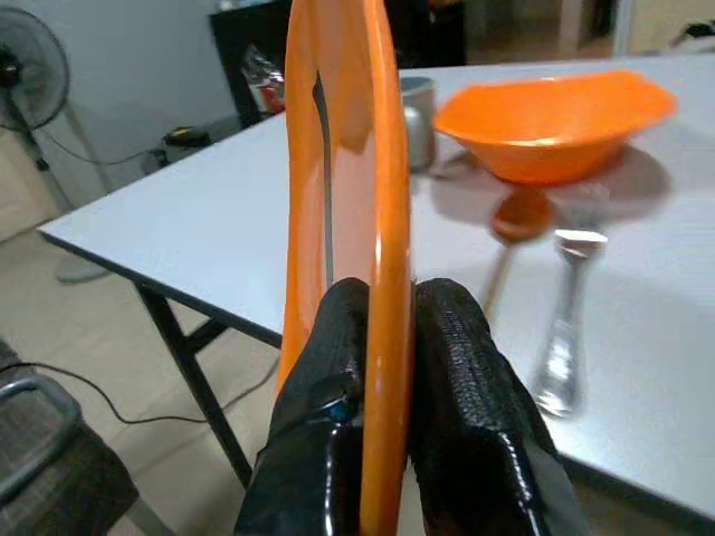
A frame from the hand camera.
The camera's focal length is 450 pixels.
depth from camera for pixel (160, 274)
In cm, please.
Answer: 37.9 centimetres
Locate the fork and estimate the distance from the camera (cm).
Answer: (564, 324), 24.2 centimetres
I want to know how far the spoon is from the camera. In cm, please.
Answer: 33.2 centimetres
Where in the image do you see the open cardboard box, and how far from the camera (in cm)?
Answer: I can't spot any open cardboard box.
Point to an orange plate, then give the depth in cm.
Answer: (348, 146), 13.7 centimetres
